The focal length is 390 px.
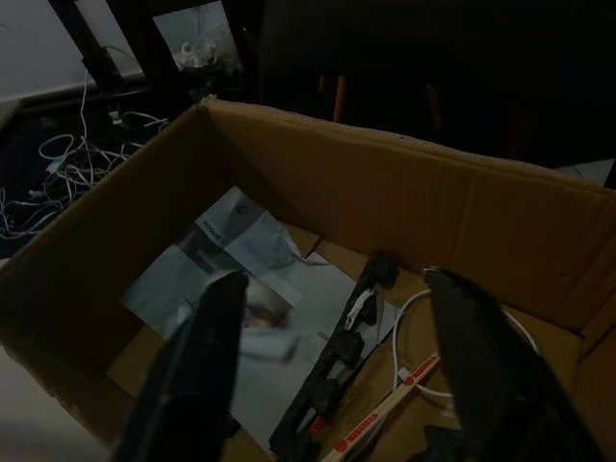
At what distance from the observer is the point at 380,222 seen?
0.985 feet

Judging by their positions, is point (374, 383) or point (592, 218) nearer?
point (592, 218)

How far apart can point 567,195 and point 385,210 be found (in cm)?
11.6

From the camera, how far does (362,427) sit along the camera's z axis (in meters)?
0.224

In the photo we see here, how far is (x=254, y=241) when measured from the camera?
0.351m

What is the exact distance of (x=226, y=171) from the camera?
36.6 cm

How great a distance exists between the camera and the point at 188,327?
3.02 inches

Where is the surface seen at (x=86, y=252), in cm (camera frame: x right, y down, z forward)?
(-16.1, 1.9, 28.2)

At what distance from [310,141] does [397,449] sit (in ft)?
0.691

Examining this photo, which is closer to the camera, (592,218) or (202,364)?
(202,364)

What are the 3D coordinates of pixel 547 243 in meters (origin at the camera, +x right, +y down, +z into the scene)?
(0.140, 0.010, 0.227)

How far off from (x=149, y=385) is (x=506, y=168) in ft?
0.677

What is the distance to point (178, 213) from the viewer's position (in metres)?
0.338

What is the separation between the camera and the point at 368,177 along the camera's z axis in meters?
0.271

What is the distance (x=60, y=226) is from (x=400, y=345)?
0.833ft

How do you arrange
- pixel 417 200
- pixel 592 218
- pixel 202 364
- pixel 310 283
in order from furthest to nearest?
pixel 310 283, pixel 417 200, pixel 592 218, pixel 202 364

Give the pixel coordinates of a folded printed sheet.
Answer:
(231, 265)

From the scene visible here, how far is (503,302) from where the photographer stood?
289 mm

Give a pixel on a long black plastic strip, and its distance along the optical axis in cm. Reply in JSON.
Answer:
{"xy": [328, 361], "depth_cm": 27.2}
